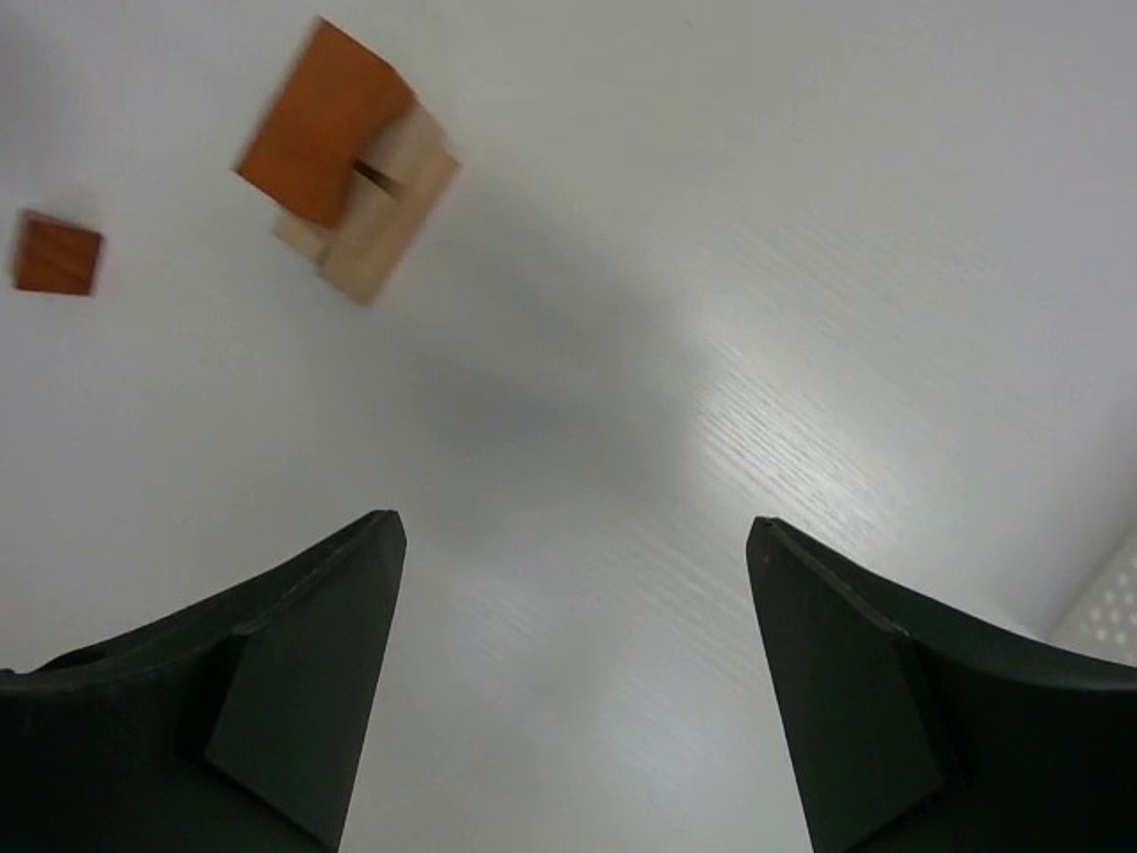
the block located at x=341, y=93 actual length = 6 centimetres
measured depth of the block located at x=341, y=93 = 23 centimetres
